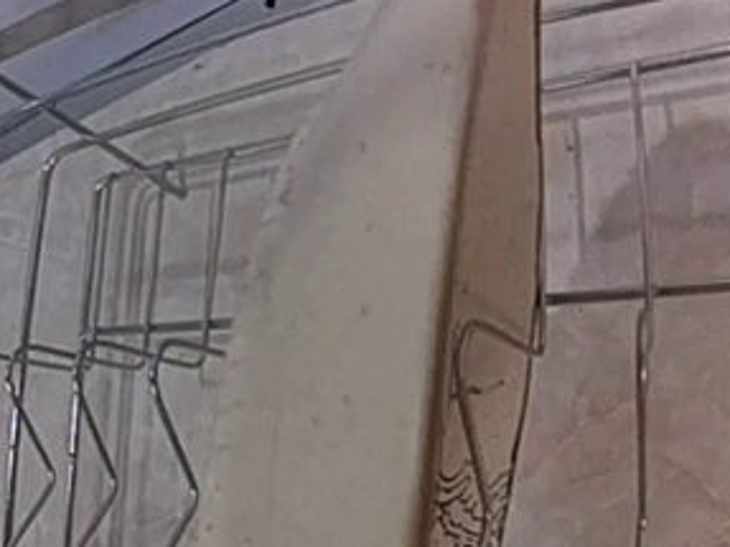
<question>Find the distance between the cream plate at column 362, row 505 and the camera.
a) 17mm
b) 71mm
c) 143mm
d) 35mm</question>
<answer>b</answer>
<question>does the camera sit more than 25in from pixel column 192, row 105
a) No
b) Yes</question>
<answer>a</answer>
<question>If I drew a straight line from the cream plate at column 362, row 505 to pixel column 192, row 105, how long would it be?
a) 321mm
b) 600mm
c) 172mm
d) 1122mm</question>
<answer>a</answer>
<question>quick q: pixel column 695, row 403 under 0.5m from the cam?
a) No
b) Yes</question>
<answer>b</answer>
